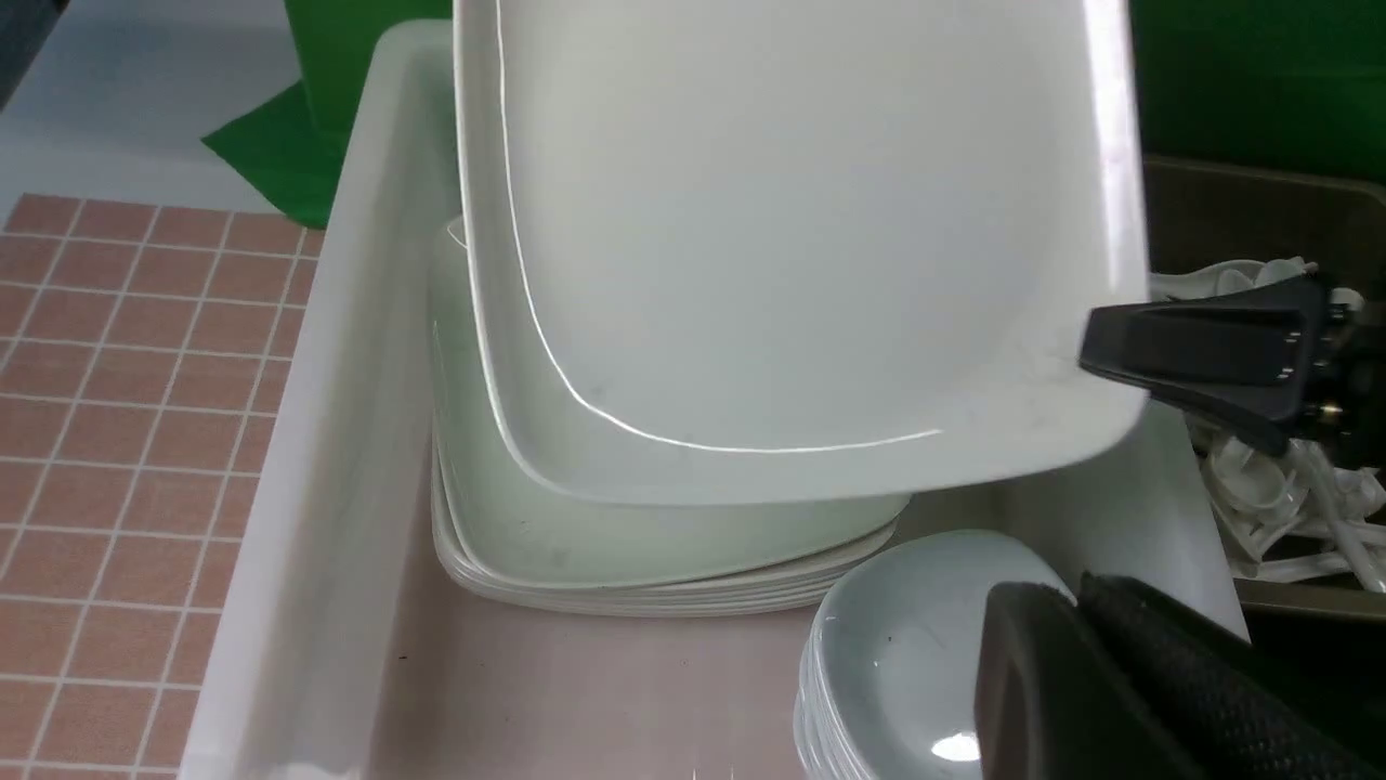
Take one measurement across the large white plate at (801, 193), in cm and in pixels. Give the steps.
Real span ~ 24.6 cm
Opposite edges: (471, 252), (1143, 252)
Span in pixels = 1143 - 471 = 672 px
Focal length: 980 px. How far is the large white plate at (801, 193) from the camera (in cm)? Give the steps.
Depth = focal length * real span / span in pixels = 980 * 24.6 / 672 = 35.9 cm
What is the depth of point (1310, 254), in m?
0.662
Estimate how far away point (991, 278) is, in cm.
36.8
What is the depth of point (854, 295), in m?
0.359
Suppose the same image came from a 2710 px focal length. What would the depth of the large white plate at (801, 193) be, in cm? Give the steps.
Depth = focal length * real span / span in pixels = 2710 * 24.6 / 672 = 99.2 cm
